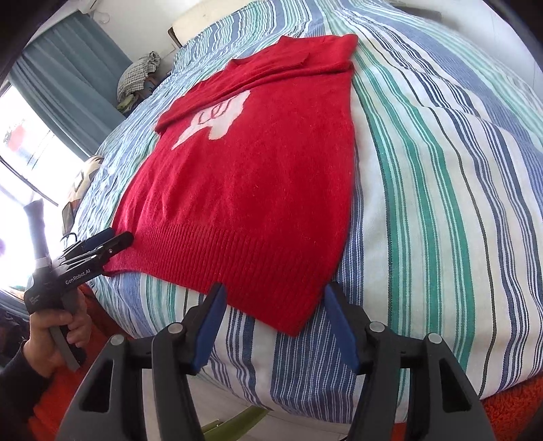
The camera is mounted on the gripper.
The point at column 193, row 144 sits 21.6cm from the camera.
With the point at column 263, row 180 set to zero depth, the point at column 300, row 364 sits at -4.5cm.
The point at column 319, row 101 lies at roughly 16.6cm from the camera.
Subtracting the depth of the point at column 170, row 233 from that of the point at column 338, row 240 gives -5.6cm.
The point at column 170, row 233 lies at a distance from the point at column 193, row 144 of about 11.5cm.
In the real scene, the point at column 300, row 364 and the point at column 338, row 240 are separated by 7.4cm, point to point.
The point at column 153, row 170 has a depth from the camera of 25.2cm.
